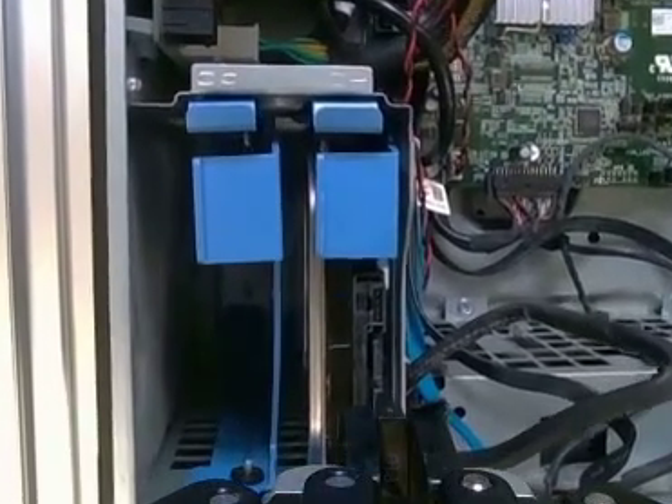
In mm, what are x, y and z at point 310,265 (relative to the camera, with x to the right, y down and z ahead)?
(-7, 3, 187)

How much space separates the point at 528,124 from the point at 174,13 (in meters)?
0.185

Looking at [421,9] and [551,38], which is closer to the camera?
[421,9]

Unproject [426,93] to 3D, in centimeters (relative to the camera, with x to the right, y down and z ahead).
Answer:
(3.4, -5.9, 26.4)

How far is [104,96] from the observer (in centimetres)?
15.7

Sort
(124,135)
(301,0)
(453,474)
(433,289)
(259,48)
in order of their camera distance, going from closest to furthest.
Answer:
(453,474) < (124,135) < (259,48) < (301,0) < (433,289)

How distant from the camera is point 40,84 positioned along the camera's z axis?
1.002ft

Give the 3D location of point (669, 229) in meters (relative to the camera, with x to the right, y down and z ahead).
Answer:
(0.160, -0.011, 0.343)

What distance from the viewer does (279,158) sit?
18.0 cm

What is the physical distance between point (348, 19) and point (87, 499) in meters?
0.236

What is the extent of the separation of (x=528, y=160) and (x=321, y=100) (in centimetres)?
17.0

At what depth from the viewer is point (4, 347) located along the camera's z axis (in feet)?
1.029

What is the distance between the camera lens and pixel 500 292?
0.337m

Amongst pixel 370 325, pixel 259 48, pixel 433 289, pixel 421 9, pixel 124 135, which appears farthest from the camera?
pixel 433 289

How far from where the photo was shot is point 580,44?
315 mm

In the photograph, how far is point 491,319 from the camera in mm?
309

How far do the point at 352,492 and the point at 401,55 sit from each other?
0.179 metres

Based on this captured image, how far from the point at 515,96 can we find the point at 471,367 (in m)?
0.129

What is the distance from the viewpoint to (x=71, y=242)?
313mm

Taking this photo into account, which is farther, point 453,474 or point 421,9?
point 421,9

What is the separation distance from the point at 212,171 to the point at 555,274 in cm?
21.4

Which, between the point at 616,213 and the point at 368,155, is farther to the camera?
the point at 616,213

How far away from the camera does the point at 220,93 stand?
17.0 cm
